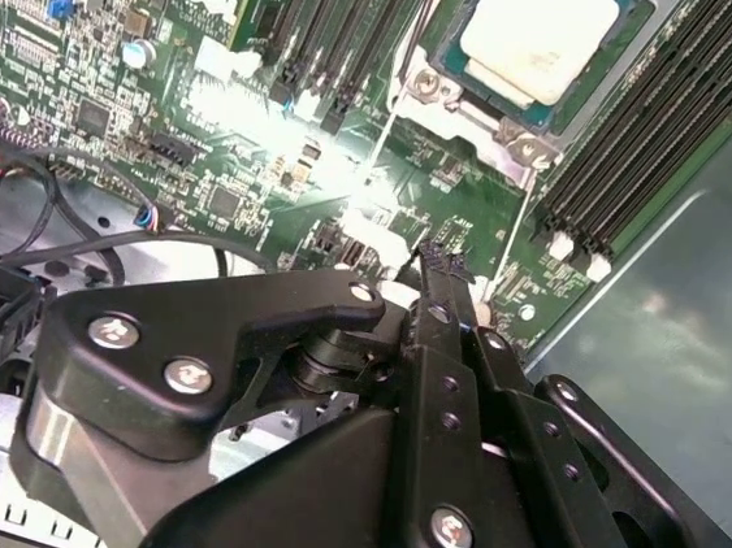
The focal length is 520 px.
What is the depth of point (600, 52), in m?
0.18
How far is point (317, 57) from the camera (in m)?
0.19
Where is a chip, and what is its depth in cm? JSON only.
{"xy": [92, 117], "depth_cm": 20.3}
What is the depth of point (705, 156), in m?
0.20
